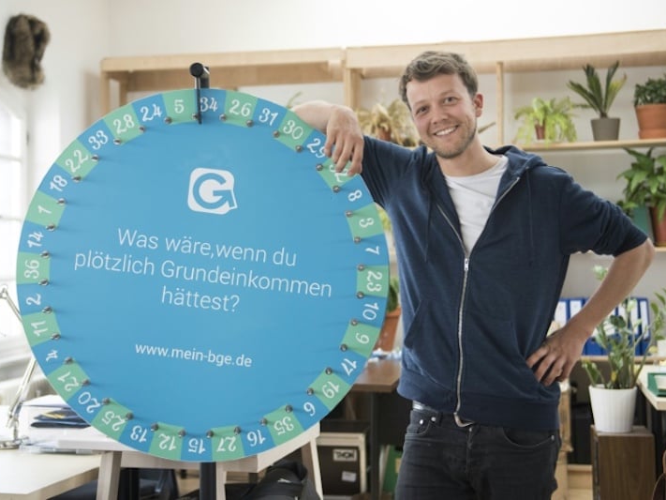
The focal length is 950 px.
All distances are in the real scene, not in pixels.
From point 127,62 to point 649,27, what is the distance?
3.33 meters

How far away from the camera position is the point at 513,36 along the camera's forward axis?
609 centimetres

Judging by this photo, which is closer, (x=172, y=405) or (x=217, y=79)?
(x=172, y=405)

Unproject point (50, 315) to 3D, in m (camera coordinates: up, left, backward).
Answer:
(-0.09, 0.41, -1.35)

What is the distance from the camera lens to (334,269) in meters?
1.31

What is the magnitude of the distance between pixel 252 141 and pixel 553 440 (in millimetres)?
994

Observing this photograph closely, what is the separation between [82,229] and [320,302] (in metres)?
0.36

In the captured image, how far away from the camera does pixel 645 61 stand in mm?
5829

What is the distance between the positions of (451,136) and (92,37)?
4.99 meters

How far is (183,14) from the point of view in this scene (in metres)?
6.60

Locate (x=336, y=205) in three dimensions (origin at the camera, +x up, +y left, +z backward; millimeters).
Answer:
(62, -5, -1335)

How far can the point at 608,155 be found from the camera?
6.01 metres

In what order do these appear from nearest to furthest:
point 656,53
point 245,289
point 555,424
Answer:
point 245,289 → point 555,424 → point 656,53

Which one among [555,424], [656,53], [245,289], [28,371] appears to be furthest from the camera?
[656,53]

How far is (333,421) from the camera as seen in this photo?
16.1 ft

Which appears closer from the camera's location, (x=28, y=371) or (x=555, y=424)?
(x=555, y=424)

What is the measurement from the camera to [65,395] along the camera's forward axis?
1344 millimetres

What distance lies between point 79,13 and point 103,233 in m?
5.27

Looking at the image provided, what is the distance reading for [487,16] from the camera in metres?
6.12

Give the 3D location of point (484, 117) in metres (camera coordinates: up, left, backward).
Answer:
(0.88, -1.01, -6.27)

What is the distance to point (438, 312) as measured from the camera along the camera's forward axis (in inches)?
74.9

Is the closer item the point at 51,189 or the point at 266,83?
the point at 51,189

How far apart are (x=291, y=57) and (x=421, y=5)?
99 centimetres
